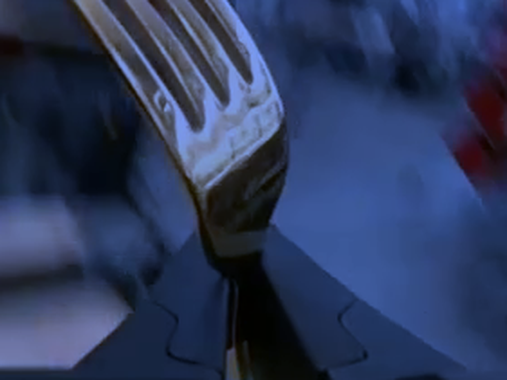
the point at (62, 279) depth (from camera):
0.67m
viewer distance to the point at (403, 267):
3.24m
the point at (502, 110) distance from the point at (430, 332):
1.73m
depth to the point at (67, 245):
0.75m
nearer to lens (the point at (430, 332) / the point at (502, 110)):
The point at (430, 332)
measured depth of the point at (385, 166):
4.42m
